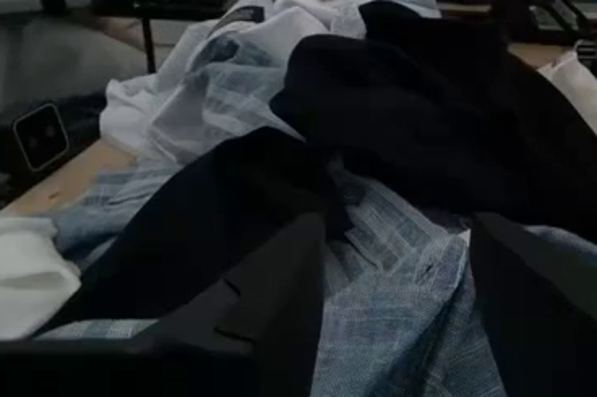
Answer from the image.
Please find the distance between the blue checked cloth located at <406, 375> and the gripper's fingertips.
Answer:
6.7 centimeters
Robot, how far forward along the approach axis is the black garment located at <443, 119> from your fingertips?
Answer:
14.5 centimeters
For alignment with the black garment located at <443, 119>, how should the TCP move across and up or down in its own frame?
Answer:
3.4 centimeters right; 2.1 centimeters down
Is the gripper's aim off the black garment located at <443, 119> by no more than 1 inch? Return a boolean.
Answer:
False
